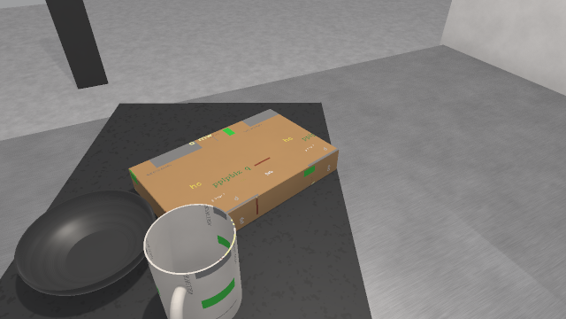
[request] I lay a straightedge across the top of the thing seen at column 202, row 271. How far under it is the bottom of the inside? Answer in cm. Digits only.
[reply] 9.4
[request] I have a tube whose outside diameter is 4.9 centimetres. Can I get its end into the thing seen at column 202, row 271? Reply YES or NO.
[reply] YES
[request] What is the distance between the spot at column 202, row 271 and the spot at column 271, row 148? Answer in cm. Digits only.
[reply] 25.9
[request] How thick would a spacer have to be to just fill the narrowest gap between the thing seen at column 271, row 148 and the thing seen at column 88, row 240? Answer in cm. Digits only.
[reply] 0.7
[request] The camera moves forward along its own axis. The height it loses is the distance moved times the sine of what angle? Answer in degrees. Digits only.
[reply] 38
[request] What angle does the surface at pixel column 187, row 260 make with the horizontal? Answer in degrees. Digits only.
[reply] 90
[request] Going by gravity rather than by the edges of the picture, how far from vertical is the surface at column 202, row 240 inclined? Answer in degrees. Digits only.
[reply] 0
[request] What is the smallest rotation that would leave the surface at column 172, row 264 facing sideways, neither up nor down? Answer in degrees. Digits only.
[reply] 0
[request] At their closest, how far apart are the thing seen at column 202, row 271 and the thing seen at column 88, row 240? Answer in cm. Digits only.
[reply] 3.3
